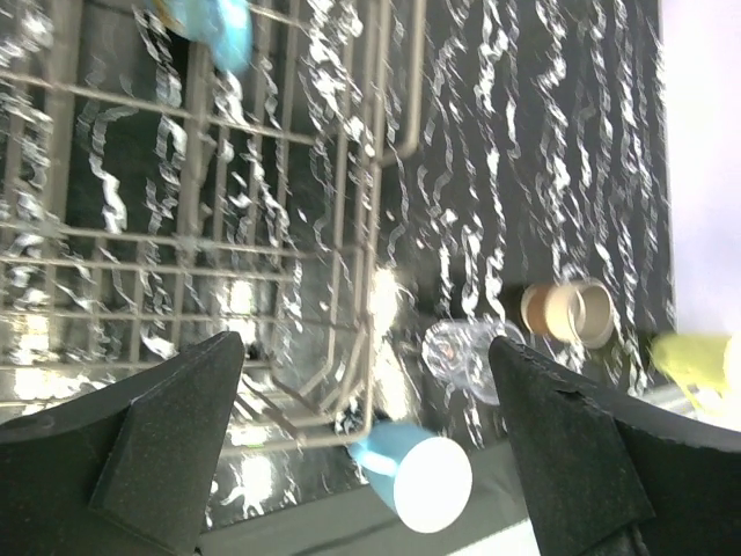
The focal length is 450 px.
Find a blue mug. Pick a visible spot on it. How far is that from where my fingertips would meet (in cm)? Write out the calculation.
Where the fingertips would meet: pixel (366, 341), depth ≈ 14.9 cm
Blue mug: pixel (418, 469), depth ≈ 40.3 cm
Ahead = object depth - fingertip depth = 40.3 - 14.9 = 25.4 cm
Right of the fingertips ≈ 4.3 cm
Down from the fingertips ≈ 14.9 cm
Straight-line distance = sqrt(ahead^2 + right^2 + down^2) = sqrt(25.4^2 + 4.3^2 + 14.9^2) = 29.8 cm
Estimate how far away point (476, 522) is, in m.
0.560
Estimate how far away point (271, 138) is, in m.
0.445
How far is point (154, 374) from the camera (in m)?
0.100
